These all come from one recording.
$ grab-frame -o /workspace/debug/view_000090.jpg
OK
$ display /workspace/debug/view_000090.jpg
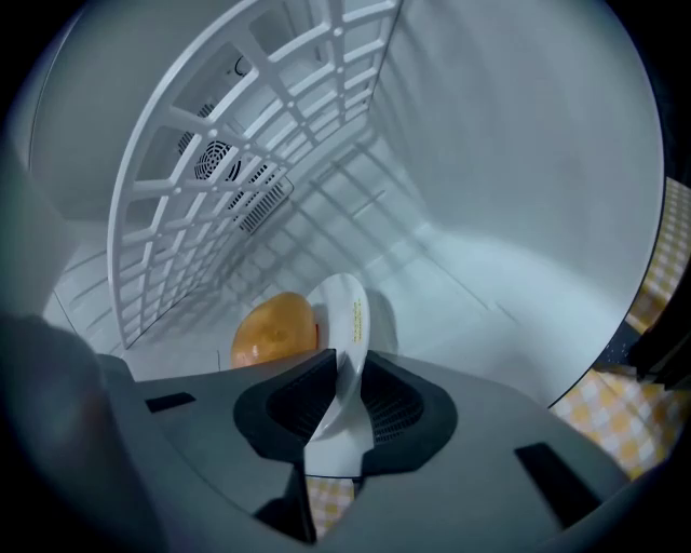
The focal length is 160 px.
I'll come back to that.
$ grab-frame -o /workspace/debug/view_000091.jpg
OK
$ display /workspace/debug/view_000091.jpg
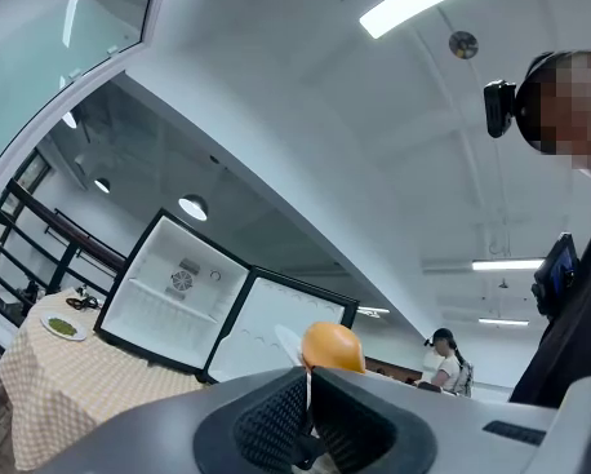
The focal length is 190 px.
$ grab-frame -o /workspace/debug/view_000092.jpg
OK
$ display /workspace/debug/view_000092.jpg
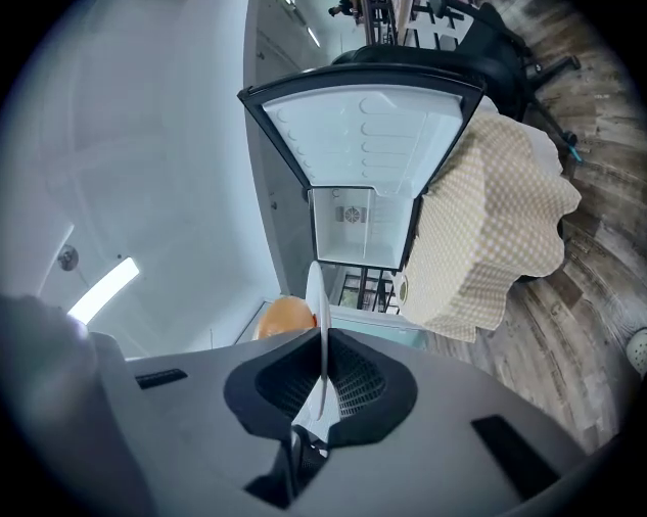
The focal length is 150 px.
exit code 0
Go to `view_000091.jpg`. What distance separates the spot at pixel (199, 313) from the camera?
~69.4 cm
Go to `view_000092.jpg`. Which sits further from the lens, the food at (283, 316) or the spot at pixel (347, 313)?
the spot at pixel (347, 313)
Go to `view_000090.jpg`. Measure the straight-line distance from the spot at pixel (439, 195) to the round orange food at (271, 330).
~20.4 cm
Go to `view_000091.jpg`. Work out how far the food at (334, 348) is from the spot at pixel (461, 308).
~607.2 cm
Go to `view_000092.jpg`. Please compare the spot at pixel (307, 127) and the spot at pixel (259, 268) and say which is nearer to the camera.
the spot at pixel (307, 127)
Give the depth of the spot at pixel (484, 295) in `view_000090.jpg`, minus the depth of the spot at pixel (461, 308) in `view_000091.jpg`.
-390.5 cm
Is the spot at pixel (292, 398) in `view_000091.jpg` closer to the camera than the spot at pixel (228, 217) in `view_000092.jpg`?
yes
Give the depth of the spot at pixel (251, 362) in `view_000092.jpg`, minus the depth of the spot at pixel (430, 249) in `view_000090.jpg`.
-11.2 cm
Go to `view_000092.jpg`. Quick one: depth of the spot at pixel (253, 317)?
~204.2 cm
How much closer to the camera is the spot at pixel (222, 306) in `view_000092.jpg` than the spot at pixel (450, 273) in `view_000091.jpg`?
128.1 cm
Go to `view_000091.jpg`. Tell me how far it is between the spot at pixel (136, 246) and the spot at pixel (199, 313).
~34.4 cm
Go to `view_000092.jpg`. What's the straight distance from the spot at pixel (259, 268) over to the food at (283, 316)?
~231.5 cm
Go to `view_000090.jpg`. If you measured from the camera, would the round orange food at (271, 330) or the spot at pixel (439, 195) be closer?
the round orange food at (271, 330)
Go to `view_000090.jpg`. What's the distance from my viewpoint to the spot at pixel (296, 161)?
~15.5 cm
